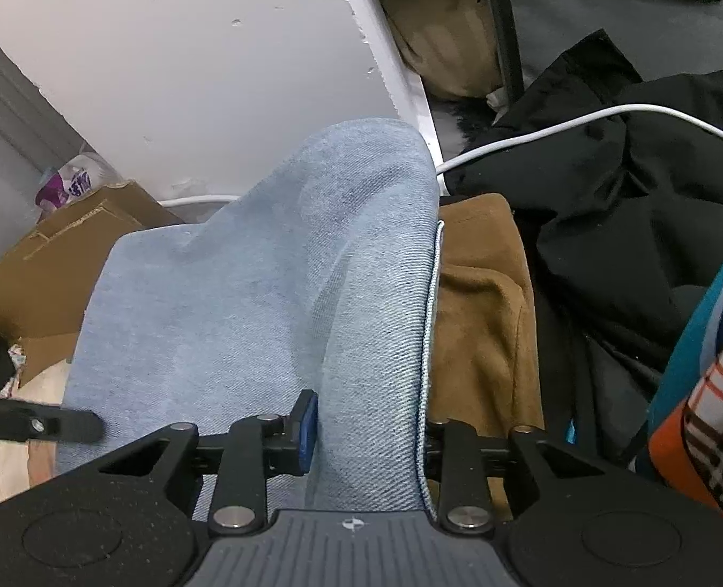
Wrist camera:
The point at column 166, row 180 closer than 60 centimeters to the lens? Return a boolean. True
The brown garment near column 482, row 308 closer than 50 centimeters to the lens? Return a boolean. True
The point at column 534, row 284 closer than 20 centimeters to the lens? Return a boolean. False
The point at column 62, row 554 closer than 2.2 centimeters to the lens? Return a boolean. False
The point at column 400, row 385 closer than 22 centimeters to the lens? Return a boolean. True
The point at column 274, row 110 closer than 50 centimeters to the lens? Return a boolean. True
